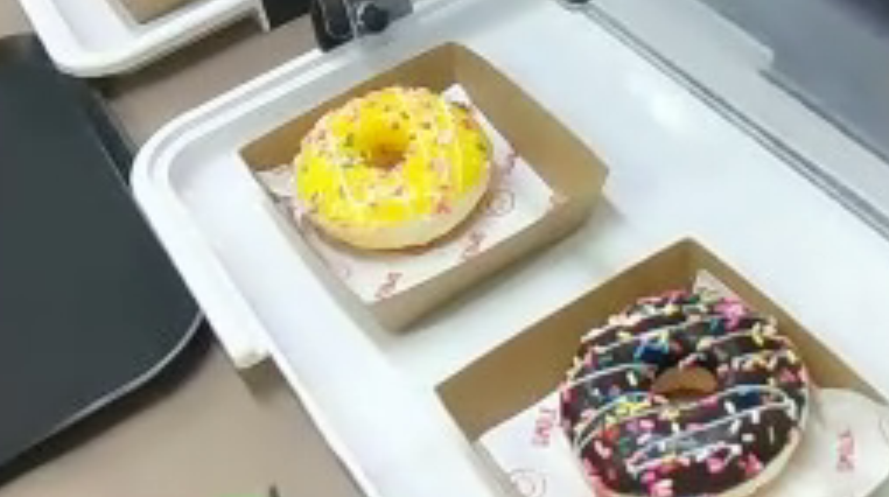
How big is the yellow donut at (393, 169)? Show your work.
Actual span ~ 9.1 cm
Edges: (295, 169), (488, 169)
Apparent span = 488 - 295 = 193 px
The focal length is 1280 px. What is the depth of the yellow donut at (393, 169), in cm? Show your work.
Depth = focal length * actual span / apparent span = 1280 * 9.1 / 193 = 60.4 cm
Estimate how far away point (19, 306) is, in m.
0.600
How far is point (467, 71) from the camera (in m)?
0.624
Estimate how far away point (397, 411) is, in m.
0.506
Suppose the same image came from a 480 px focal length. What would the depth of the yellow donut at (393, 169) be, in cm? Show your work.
Depth = focal length * actual span / apparent span = 480 * 9.1 / 193 = 22.6 cm
